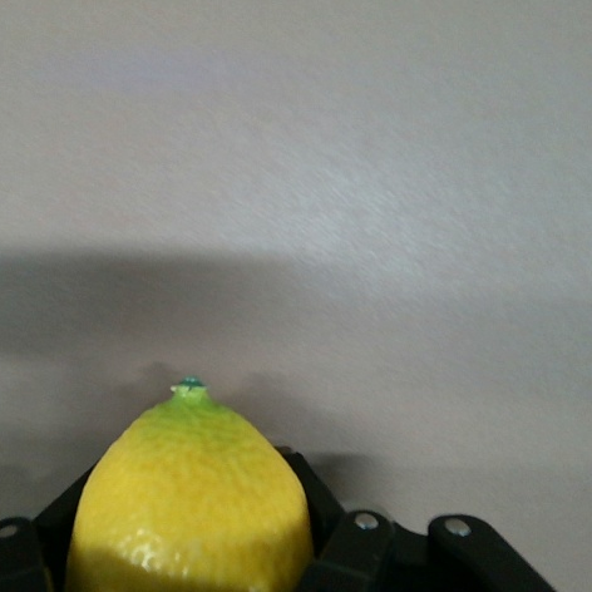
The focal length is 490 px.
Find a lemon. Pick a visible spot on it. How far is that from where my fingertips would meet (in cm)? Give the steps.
Where the fingertips would meet: at (203, 469), depth ≈ 16.4 cm
Lemon: at (191, 504), depth ≈ 10.1 cm
Forward = object depth - fingertip depth = 10.1 - 16.4 = -6.3 cm
Right of the fingertips ≈ 0.2 cm
Down from the fingertips ≈ -1.5 cm
Total distance = √(forward² + right² + down²) = √((-6.3)² + 0.2² + (-1.5)²) = 6.5 cm
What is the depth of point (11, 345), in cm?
14.8
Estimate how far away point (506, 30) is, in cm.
14.3
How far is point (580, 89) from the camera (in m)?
0.14
